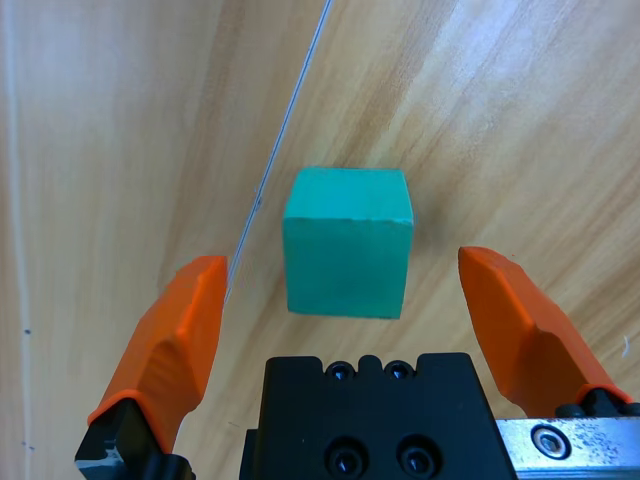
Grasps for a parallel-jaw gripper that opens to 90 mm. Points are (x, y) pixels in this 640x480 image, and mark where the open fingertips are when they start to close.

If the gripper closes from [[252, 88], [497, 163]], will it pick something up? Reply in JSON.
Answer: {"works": false, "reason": "slips"}

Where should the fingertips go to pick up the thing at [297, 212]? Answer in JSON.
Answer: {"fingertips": [[270, 222], [429, 229]]}

